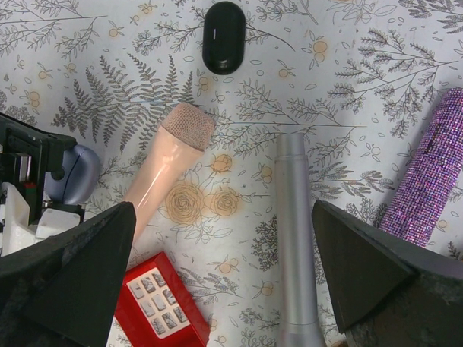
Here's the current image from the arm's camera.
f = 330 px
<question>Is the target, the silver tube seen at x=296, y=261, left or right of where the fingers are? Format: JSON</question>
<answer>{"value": "right"}</answer>
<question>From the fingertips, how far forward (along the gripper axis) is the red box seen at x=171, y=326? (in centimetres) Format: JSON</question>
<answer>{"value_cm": 1.1}</answer>
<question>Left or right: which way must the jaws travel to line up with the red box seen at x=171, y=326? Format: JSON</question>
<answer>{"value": "left"}</answer>
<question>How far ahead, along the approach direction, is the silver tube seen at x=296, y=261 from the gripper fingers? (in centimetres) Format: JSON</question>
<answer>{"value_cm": 4.2}</answer>
